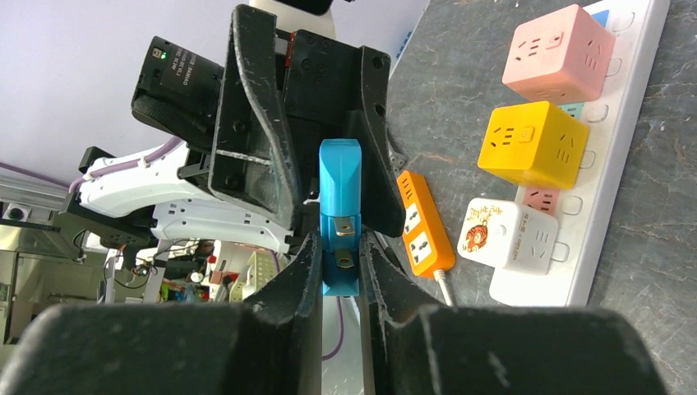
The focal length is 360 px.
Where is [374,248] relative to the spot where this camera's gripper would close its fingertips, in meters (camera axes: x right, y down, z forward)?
(0.011, 0.000, -0.029)

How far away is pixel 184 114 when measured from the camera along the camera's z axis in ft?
0.829

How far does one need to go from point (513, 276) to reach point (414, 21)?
602 millimetres

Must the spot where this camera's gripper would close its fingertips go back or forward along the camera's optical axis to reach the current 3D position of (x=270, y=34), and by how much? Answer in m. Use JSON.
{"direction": "forward", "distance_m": 0.032}

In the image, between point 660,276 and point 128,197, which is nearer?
point 660,276

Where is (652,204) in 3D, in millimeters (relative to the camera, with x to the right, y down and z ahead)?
(244, 5, 281)

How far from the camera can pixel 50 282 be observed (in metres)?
4.136

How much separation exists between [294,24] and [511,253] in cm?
23.2

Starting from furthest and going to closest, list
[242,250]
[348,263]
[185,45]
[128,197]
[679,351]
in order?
1. [242,250]
2. [185,45]
3. [128,197]
4. [679,351]
5. [348,263]

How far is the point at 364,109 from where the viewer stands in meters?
0.201

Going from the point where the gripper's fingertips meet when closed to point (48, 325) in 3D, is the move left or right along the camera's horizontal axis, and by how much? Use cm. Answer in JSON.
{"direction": "left", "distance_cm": 2.6}

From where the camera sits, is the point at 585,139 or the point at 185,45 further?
the point at 185,45

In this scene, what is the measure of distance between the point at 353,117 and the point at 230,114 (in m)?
0.068

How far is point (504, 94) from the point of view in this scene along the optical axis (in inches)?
17.48

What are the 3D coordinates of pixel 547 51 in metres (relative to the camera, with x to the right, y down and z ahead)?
(0.169, -0.124, 0.297)

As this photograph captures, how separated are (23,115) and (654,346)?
0.927 m

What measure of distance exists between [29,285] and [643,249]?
5.457 meters

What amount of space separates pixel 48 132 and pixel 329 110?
0.708 m

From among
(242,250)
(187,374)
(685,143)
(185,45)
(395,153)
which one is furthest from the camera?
(242,250)

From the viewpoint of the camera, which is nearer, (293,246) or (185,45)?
(293,246)

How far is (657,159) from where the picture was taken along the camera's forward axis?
0.286 metres

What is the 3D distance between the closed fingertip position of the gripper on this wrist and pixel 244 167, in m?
0.077

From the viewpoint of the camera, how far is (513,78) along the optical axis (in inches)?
12.65

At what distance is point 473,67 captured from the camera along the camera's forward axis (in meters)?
0.505

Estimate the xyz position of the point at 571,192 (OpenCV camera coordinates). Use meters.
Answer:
(0.197, -0.006, 0.309)

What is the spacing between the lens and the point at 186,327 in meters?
0.033

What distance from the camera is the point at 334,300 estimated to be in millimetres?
671
